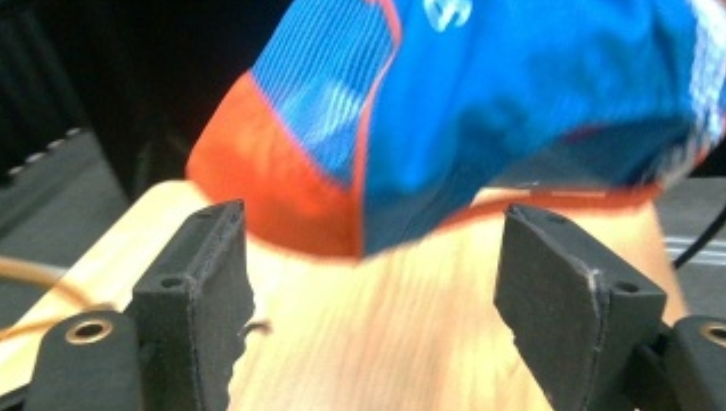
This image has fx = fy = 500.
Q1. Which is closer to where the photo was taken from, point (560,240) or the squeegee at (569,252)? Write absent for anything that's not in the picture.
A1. absent

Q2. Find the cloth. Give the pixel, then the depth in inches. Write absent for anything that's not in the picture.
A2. (482,76), 5.4 inches

